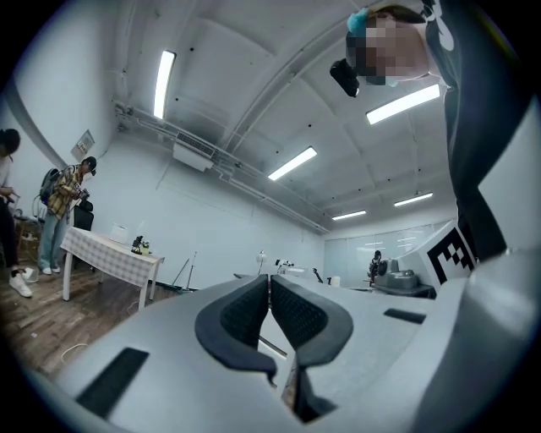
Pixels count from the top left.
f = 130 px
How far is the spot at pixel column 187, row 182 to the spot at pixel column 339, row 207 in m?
Somewhere around 5.71 meters.
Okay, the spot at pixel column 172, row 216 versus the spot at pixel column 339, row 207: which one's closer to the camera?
The spot at pixel column 172, row 216 is nearer.
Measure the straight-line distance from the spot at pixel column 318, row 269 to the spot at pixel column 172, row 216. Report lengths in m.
It's about 5.80 meters.
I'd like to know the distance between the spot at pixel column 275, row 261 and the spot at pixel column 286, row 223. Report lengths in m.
1.47 meters or so.
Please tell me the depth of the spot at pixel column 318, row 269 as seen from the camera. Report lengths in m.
Depth: 5.25 meters.
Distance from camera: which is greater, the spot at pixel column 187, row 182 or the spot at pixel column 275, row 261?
That would be the spot at pixel column 275, row 261.
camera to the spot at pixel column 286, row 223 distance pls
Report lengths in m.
The depth is 4.68 meters.
